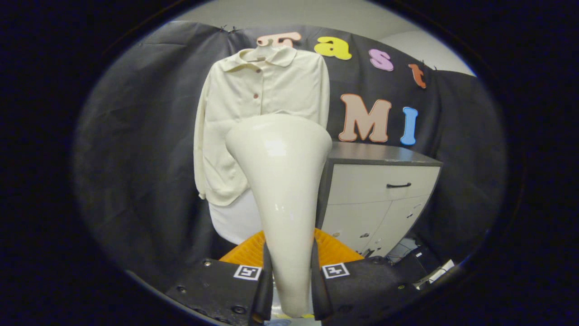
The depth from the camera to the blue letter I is seventy-eight centimetres.
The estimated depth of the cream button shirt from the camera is thirty-five centimetres.
